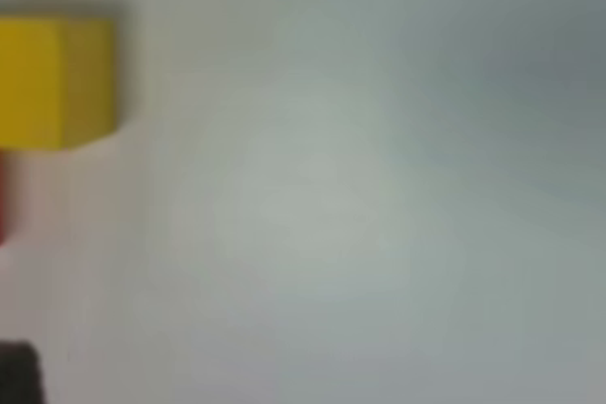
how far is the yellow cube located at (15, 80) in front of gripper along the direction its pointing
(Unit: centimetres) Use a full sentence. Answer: Ignoring sideways offset, the yellow cube located at (15, 80) is ahead of the fingertips along the approach axis by 17.3 cm.
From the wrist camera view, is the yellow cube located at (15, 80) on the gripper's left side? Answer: Yes
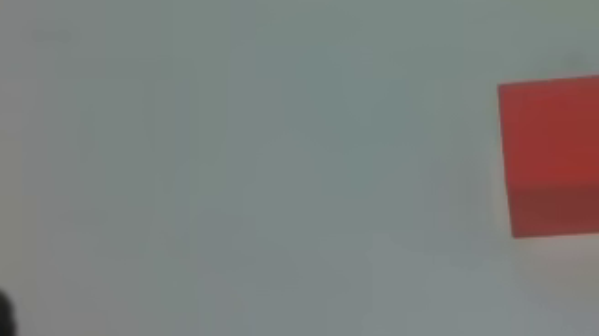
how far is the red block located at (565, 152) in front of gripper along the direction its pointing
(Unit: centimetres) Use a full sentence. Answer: Ignoring sideways offset, the red block located at (565, 152) is ahead of the fingertips along the approach axis by 22.3 cm.
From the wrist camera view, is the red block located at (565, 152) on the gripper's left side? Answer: No
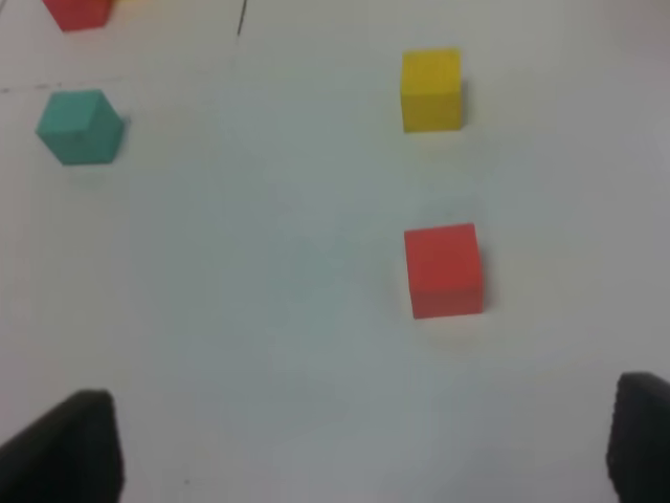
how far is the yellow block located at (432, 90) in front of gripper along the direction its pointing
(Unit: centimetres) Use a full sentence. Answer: Ignoring sideways offset, the yellow block located at (432, 90) is ahead of the fingertips along the approach axis by 32.9 cm.
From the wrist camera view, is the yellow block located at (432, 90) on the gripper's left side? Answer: No
